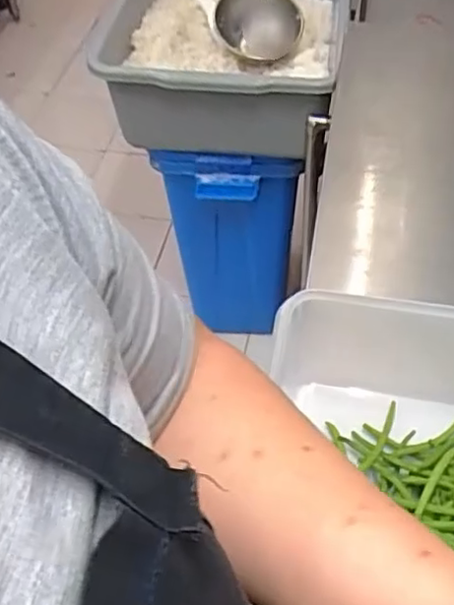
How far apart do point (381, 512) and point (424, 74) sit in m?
0.886

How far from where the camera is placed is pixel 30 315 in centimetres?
20.6

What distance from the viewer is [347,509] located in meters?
0.287

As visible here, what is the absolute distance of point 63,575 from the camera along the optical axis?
6.69 inches

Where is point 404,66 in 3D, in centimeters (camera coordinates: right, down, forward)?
(28.0, -36.4, 103.3)

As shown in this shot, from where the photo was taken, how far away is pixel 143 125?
1155 mm

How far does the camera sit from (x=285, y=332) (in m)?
0.512

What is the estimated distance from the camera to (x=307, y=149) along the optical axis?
1135 millimetres

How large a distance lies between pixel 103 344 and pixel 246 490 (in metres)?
0.121

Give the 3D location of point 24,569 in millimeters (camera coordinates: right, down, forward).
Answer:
(-52, 69, 167)

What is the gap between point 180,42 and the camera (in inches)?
47.73

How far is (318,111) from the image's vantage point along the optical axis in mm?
1064

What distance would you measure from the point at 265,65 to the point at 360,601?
1121 mm

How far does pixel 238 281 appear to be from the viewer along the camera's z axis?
1.377 metres

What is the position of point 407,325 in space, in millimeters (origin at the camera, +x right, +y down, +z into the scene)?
(138, 19, 486)
